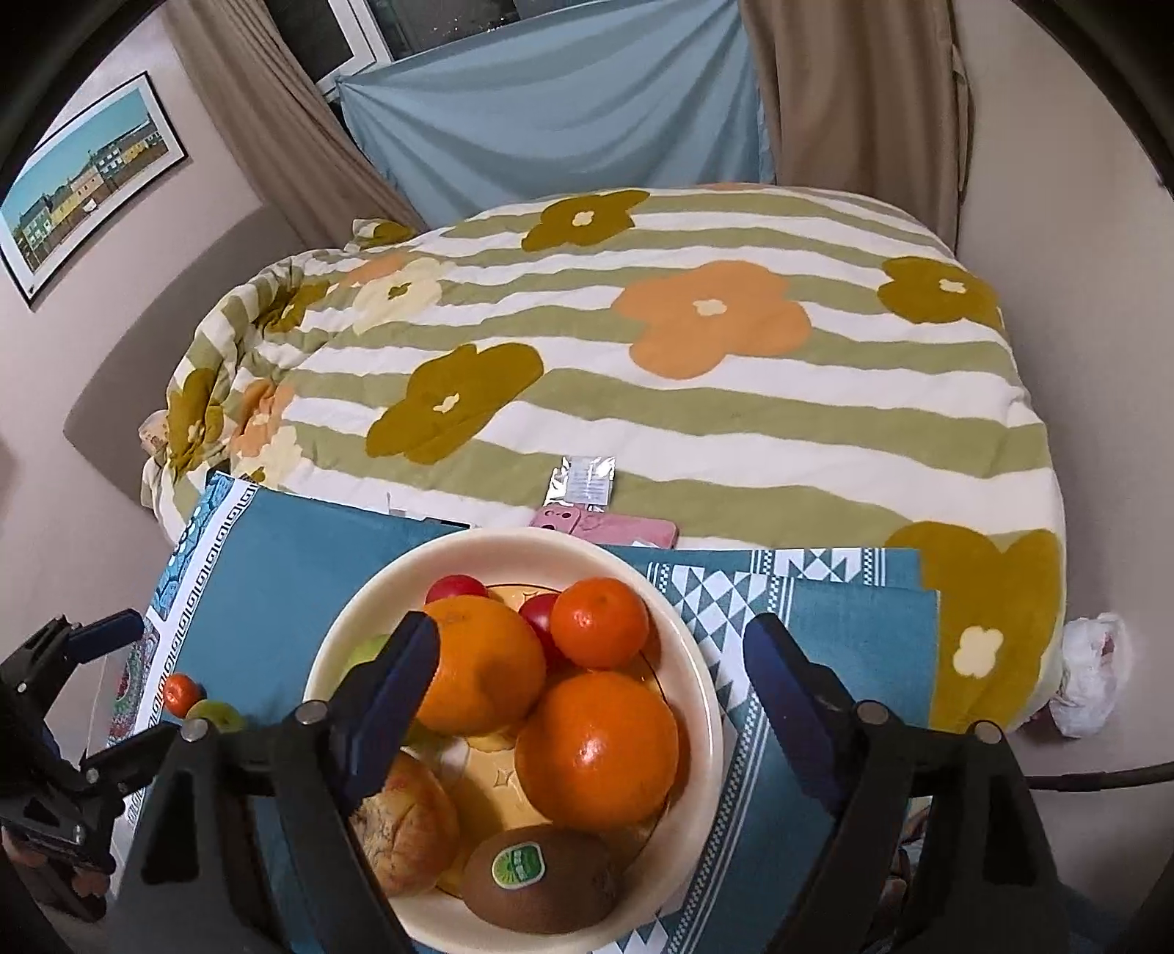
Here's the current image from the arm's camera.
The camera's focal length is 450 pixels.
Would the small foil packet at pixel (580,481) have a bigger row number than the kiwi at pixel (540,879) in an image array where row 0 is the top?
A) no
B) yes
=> A) no
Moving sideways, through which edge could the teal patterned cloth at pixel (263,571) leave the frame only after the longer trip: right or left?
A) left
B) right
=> B) right
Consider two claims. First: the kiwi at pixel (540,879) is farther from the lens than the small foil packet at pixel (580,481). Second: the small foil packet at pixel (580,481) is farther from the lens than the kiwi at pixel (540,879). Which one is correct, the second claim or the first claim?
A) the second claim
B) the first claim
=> A) the second claim
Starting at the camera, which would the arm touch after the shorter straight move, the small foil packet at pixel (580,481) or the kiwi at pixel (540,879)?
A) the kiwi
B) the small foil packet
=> A) the kiwi
